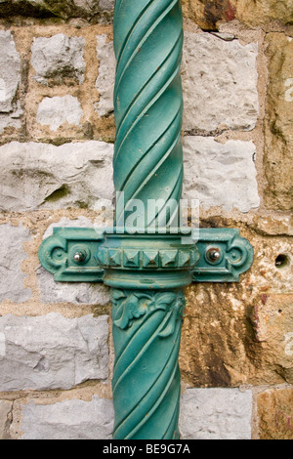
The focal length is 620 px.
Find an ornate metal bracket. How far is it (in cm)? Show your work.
Pixel: (98, 257)
Edges: (39, 255), (252, 257)
Span in the image = √((252 - 39)² + (257 - 255)²) = 213 px
True span ≈ 33.9 cm
Depth = focal length · true span / span in the image = 620 · 33.9 / 213 = 98.7 cm
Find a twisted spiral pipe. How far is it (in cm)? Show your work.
Pixel: (146, 363)
Edges: (146, 293), (146, 438)
Span in the image = 438 - 293 = 145 px
True span ≈ 20.7 cm
Depth = focal length · true span / span in the image = 620 · 20.7 / 145 = 88.5 cm
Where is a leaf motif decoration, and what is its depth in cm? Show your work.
Pixel: (127, 309)
Edges: (120, 327), (134, 293)
Span in the image = √((134 - 120)² + (327 - 293)²) = 37 px
True span ≈ 5.3 cm
Depth = focal length · true span / span in the image = 620 · 5.3 / 37 = 88.8 cm
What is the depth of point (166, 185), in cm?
89.7
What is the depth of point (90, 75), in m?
1.006
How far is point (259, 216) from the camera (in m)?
1.014
